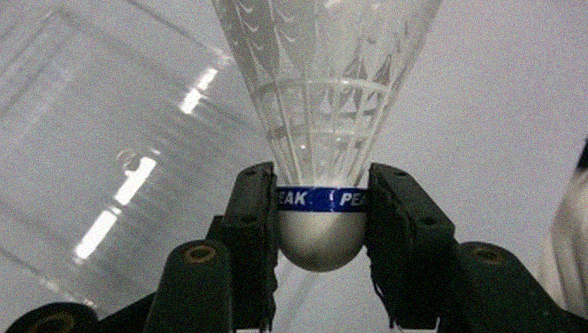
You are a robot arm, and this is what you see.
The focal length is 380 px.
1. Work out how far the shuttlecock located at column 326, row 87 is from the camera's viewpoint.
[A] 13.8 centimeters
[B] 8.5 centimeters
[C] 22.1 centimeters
B
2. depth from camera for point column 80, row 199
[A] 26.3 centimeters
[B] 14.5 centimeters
A
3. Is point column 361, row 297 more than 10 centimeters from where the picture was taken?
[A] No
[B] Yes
B
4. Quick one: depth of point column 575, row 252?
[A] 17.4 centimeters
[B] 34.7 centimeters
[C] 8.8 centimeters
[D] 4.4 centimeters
B
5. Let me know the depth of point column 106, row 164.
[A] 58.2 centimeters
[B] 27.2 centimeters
B
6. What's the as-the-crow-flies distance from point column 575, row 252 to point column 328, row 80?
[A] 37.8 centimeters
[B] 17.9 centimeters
A
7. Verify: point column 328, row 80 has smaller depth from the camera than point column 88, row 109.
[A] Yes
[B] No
A
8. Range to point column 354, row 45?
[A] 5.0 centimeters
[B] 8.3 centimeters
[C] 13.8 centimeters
B
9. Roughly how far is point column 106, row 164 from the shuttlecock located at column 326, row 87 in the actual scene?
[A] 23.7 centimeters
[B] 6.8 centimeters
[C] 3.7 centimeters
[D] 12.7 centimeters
A
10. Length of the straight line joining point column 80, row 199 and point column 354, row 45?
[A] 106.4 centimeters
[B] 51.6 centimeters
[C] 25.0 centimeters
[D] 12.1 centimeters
C
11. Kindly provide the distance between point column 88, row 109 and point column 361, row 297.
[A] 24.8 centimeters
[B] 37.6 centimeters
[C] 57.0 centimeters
A
